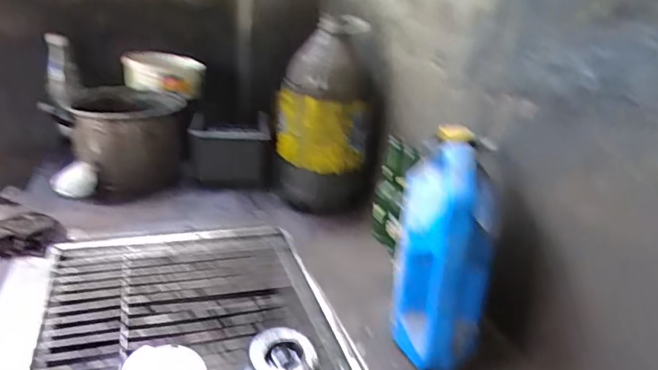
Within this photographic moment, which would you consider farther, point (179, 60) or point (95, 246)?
point (179, 60)

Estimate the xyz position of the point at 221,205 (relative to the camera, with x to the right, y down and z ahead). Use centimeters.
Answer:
(-24.5, 4.7, 108.6)

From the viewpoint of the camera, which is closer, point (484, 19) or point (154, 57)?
point (484, 19)

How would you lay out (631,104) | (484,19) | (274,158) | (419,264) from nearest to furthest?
1. (631,104)
2. (419,264)
3. (484,19)
4. (274,158)

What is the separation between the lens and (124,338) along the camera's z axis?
26.89 inches

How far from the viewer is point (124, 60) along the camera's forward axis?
1.271 m

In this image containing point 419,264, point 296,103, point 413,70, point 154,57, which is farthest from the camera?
point 154,57

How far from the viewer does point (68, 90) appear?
4.564ft

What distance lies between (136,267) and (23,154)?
2.970ft

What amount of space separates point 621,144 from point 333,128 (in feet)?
1.802

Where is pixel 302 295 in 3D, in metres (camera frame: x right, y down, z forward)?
(-0.044, 0.188, 0.815)

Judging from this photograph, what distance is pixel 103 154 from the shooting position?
3.506 feet

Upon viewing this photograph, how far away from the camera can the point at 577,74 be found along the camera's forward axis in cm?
58.1

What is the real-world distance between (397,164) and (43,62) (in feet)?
3.557

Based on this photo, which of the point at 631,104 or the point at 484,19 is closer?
the point at 631,104

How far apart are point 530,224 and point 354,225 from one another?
19.24 inches

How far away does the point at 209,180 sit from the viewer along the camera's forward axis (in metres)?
1.210

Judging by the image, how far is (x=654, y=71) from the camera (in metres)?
0.490

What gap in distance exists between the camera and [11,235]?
2.709 feet

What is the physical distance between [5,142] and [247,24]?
81.6cm

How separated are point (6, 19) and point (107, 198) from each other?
66.2 centimetres

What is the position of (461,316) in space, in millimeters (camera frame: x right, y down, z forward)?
(173, 171, 622)

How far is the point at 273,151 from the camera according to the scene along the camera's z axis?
1.110 meters
